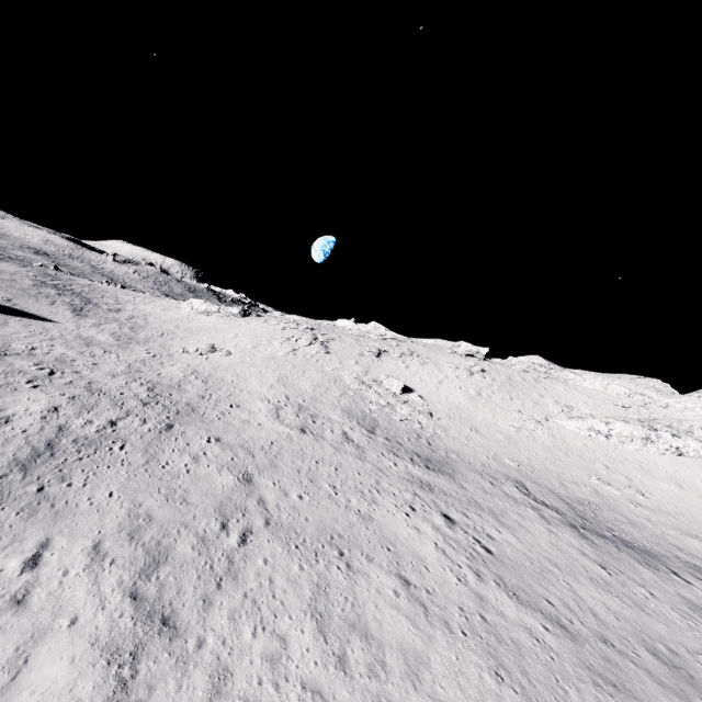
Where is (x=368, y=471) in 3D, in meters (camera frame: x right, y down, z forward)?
(1.02, 7.19, 21.02)

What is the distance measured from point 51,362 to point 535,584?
33022 millimetres

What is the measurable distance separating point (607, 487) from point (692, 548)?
21.2 ft

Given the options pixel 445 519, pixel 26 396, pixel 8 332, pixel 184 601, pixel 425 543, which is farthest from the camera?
pixel 8 332

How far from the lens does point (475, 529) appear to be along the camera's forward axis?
17328mm

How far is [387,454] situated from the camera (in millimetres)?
24453

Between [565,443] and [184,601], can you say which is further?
[565,443]

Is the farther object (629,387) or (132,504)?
(629,387)

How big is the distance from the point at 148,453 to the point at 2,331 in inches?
963

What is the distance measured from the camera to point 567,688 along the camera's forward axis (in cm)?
999

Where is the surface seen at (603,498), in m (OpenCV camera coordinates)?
(18.80, 10.97, 26.09)

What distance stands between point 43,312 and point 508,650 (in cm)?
4899

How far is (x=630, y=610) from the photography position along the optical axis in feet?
45.7

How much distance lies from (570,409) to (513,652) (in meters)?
35.6

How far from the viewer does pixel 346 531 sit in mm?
14883

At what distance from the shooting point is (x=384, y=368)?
42.7m

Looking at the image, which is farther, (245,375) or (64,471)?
(245,375)

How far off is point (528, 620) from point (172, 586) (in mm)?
11850

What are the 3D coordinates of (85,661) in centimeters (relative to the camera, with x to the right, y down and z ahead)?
(-626, 732, 827)

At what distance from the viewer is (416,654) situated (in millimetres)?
10141

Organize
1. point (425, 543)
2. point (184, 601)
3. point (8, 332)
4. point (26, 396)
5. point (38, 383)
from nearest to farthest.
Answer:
1. point (184, 601)
2. point (425, 543)
3. point (26, 396)
4. point (38, 383)
5. point (8, 332)

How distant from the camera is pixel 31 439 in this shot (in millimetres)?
15664

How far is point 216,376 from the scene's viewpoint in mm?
33094
